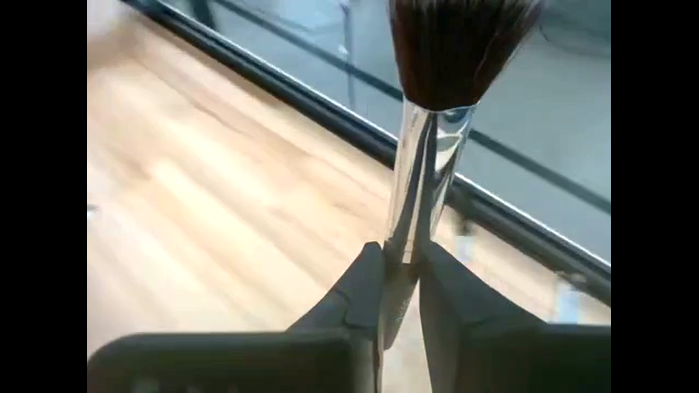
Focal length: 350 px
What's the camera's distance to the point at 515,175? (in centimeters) 142.1 cm
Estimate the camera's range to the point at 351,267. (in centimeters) 8.5 cm
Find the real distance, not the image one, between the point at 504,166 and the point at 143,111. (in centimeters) 137.0 cm
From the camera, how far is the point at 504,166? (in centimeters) 144.6 cm
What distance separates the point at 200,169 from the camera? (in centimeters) 34.4 cm
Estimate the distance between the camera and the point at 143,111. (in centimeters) 38.8 cm
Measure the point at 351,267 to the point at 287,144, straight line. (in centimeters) 29.7 cm
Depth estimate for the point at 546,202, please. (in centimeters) 134.3 cm
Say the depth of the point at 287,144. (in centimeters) 36.6 cm
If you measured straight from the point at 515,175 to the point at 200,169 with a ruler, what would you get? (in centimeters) 135.8 cm
